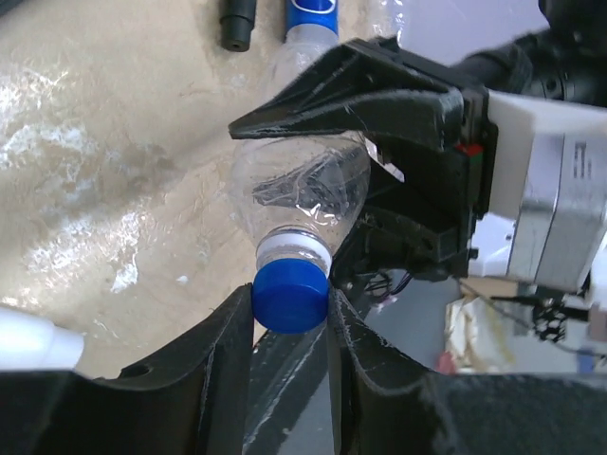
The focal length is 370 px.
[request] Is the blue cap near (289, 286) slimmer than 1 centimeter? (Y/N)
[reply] N
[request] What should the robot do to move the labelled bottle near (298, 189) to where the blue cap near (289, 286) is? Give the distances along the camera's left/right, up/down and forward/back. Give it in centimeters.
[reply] 0.2 centimeters left, 3.8 centimeters down and 3.9 centimeters back
